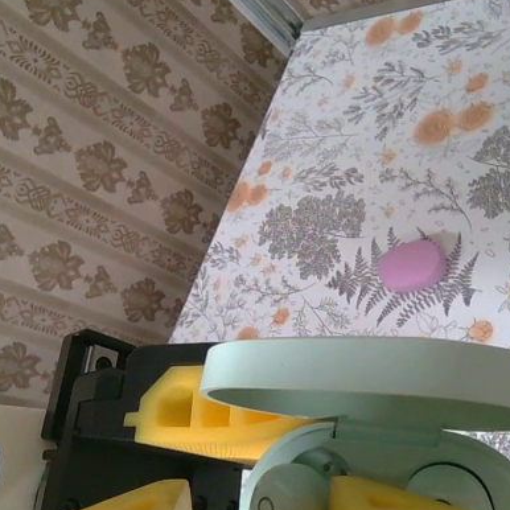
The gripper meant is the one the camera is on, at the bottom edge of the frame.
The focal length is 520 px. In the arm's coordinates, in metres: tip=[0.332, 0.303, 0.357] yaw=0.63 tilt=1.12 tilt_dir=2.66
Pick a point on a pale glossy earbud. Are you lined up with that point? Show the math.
Pale glossy earbud: at (290, 504)
Spot straight below the gripper: (260, 501)
Error right in the picture ≈ 0.005 m
Error up in the picture ≈ -0.001 m
Picture right, in the arm's axes = (cos(yaw), sin(yaw)) = (cos(0.63), sin(0.63)) = (0.808, 0.589)
Picture up, in the arm's axes = (-sin(yaw), cos(yaw)) = (-0.589, 0.808)
Move = error right × picture right + error up × picture up = 0.005 × (0.808, 0.589) + (-0.001) × (-0.589, 0.808) = (0.005, 0.002) m
Goal = tip + move = (0.332, 0.303) + (0.005, 0.002) = (0.337, 0.305) m
Length of the move = √(0.005² + 0.002²) = 0.005 m
Lined up (within 0.02 m)? 0.005 < 0.02, so yes
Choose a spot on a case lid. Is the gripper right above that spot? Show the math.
Case lid: at (395, 383)
Spot straight below the gripper: (260, 501)
Error right in the picture ≈ 0.036 m
Error up in the picture ≈ 0.010 m
Picture right, in the arm's axes = (cos(yaw), sin(yaw)) = (cos(0.63), sin(0.63)) = (0.808, 0.589)
Picture up, in the arm's axes = (-sin(yaw), cos(yaw)) = (-0.589, 0.808)
Move = error right × picture right + error up × picture up = 0.036 × (0.808, 0.589) + 0.010 × (-0.589, 0.808) = (0.023, 0.029) m
Goal = tip + move = (0.332, 0.303) + (0.023, 0.029) = (0.355, 0.332) m
Length of the move = √(0.023² + 0.029²) = 0.037 m
Lined up (within 0.02 m)? 0.037 ≥ 0.02, so no
